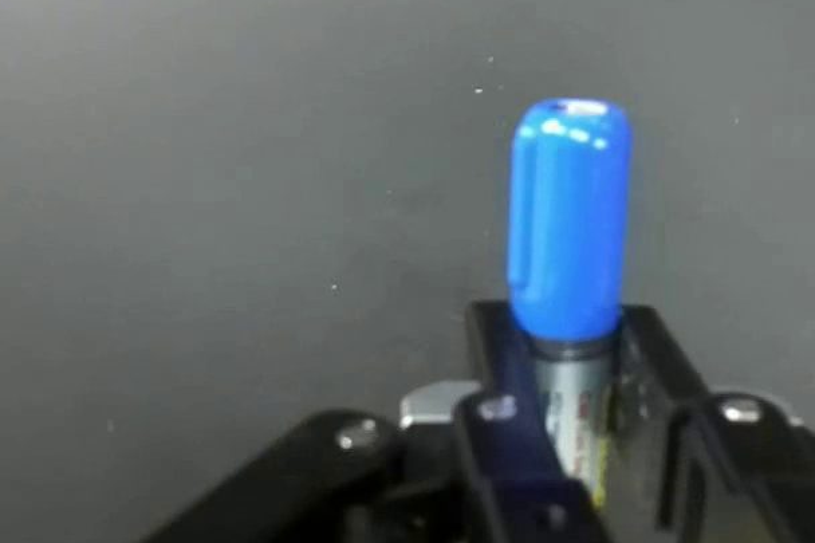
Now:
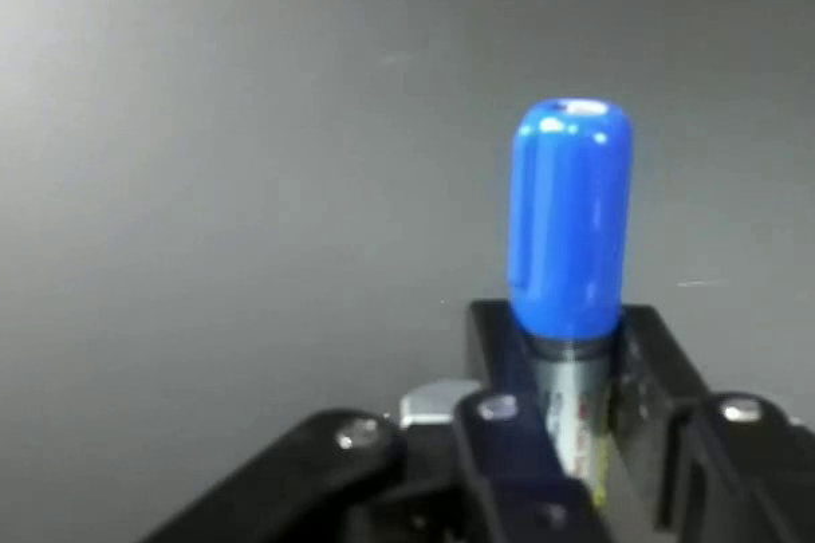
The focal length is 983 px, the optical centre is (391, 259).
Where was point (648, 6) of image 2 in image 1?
out of view
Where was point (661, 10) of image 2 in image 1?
out of view
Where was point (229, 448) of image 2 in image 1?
[196, 301]
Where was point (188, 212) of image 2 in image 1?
[163, 91]
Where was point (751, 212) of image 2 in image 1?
[665, 130]
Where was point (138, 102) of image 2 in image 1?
out of view
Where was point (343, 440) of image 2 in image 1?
on the gripper
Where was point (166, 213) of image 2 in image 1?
[144, 91]
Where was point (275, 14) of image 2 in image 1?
out of view
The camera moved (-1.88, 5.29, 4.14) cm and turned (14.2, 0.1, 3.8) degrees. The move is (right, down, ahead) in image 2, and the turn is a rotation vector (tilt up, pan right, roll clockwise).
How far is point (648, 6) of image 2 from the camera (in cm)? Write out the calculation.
Match in image 1: out of view, so can't triangulate
Depth ≈ 34.8 cm
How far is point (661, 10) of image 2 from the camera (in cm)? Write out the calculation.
Match in image 1: out of view, so can't triangulate
Depth ≈ 34.7 cm
